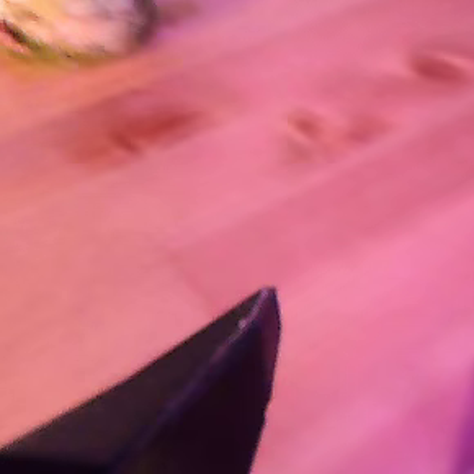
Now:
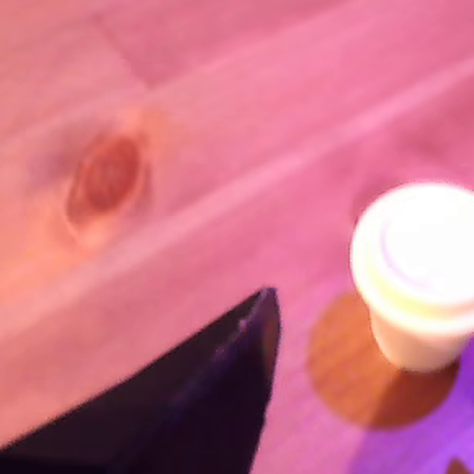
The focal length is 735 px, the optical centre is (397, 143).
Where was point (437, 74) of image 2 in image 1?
out of view
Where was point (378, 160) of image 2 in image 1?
[471, 403]
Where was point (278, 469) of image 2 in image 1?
out of view
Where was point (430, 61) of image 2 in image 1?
out of view
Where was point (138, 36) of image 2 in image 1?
[218, 271]
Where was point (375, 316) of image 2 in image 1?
out of view
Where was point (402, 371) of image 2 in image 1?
out of view
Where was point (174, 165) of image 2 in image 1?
hidden
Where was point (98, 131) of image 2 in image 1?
hidden
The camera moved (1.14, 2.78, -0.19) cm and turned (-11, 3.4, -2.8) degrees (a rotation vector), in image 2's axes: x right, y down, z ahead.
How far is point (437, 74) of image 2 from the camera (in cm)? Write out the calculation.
Same point in image 1: out of view, so can't triangulate
Depth by eye ≈ 24.9 cm
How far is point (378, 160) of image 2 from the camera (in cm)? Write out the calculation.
Same point in image 1: (471, 403)
Lens distortion: small
With the camera's turn undone = (471, 403) rotated by (11, -3.4, 2.8) degrees = (416, 254)
Parallax in y = 254 − 160 = 94 px
Pixels from centre = 254 − 143 = 111 px
Depth = (focal length × move down − pixels from centre × move ahead) / parallax = (735 × 2.78 − 111 × (-0.19)) / 94 = (2043.3 − (-21.09)) / 94 = 2064.39 / 94 = 22.0 cm
